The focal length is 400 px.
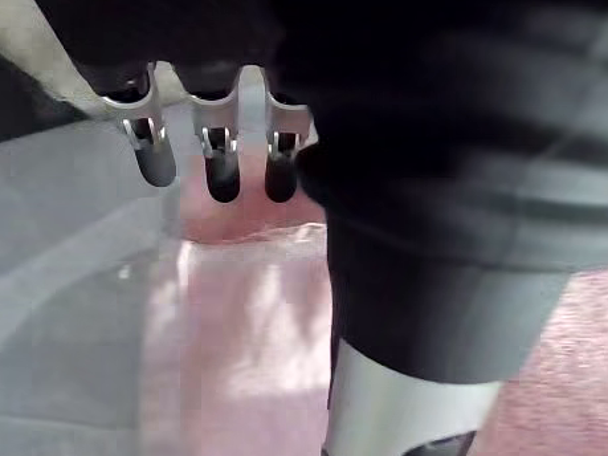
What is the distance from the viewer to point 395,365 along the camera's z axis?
6.6 centimetres

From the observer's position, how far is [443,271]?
57mm

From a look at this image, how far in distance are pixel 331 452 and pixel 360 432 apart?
10mm

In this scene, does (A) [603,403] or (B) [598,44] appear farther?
(A) [603,403]

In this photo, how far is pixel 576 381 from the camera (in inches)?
5.57

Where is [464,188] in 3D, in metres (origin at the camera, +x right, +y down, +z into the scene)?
(0.021, -0.005, 0.054)

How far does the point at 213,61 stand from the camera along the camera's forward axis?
3.34 inches

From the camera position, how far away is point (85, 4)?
0.243 feet

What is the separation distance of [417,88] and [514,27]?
1.2cm

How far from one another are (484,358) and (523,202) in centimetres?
2.7

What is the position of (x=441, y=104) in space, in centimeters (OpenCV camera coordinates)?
(1.7, -1.5, 5.1)

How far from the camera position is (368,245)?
0.061 m

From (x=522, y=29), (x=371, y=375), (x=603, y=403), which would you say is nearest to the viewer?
(x=522, y=29)

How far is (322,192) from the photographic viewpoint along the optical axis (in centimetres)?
6.2

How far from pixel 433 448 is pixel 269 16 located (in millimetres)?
77

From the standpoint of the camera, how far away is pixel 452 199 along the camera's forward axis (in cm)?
5.4

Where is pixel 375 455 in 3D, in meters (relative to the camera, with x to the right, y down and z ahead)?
(0.014, 0.043, 0.074)

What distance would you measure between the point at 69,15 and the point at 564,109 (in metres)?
0.084

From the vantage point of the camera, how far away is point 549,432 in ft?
0.454

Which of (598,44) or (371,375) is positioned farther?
(371,375)

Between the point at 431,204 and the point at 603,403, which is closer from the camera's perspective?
the point at 431,204

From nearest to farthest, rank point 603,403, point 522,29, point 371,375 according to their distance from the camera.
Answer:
point 522,29, point 371,375, point 603,403
